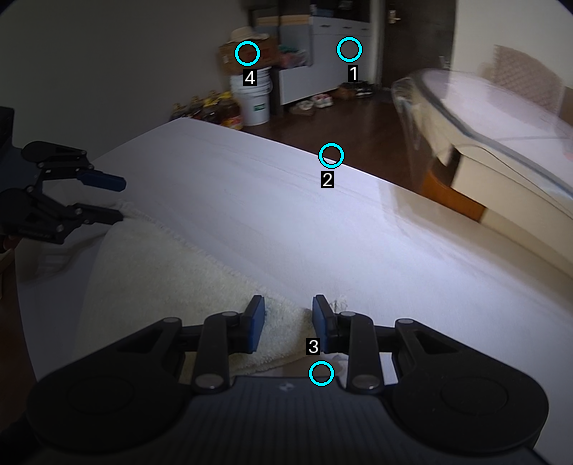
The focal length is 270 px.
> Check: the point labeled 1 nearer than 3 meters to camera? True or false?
True.
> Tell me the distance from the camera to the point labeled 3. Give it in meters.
0.13 meters.
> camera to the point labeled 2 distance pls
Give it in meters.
1.59 meters.
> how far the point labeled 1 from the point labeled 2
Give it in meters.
1.59 meters.
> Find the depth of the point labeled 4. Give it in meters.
1.52 meters.
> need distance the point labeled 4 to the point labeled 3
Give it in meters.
2.00 meters.
